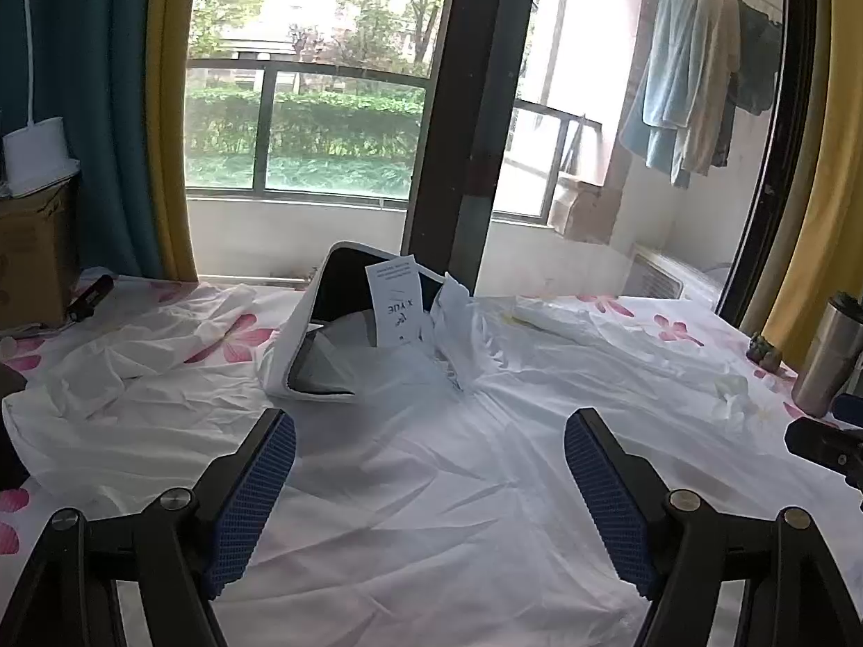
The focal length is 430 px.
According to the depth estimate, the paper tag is 413 mm from the camera.
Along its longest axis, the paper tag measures 84 mm.
